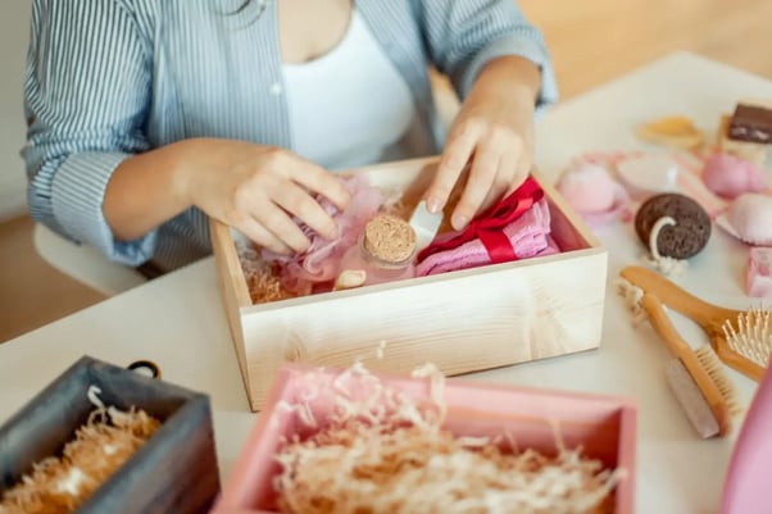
the small glass jar width ... 5.0 centimeters.
lens-to-small glass jar distance ... 110.8 centimeters.
length (the wooden crate at pixel <426, 304>) ... 28.5 centimeters.
